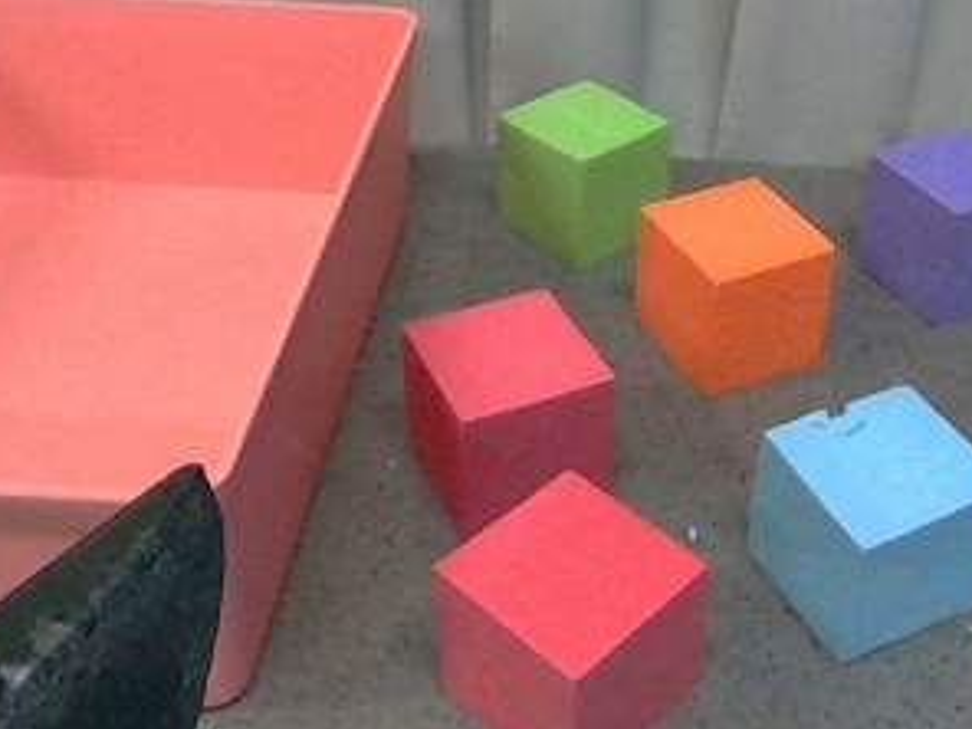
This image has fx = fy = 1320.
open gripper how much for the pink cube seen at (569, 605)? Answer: 7.9 cm
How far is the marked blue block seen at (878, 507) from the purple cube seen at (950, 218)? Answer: 19.5 cm
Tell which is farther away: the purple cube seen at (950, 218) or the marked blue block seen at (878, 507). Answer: The purple cube
